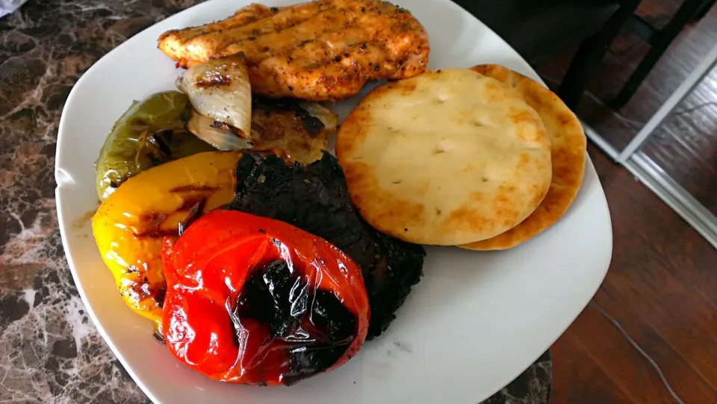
[request] Is the round flatbread seen at (445, 158) small enough across to fit a 7 centimetres opening? Answer yes or no.
[reply] no
[request] Find the distance between the roasted yellow bell pepper seen at (157, 220) and the roasted red bell pepper seen at (261, 301). Give it in cm.
[reply] 6.6
[request] Can I get the width of the roasted red bell pepper seen at (261, 301)? Give it in cm.
[reply] 8.6
